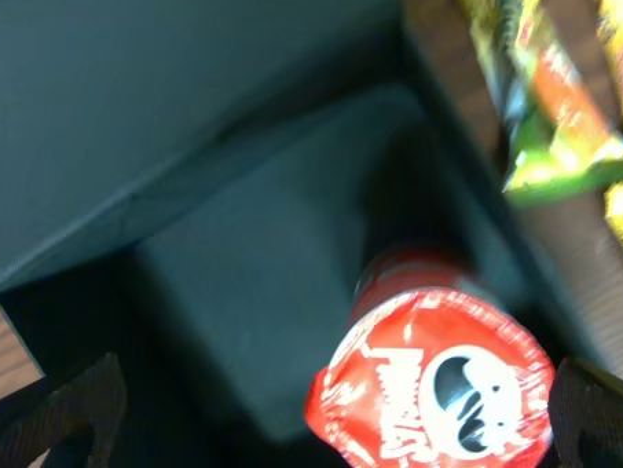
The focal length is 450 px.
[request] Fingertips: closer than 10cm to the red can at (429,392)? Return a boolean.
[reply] true
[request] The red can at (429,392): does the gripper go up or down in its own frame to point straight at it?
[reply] down
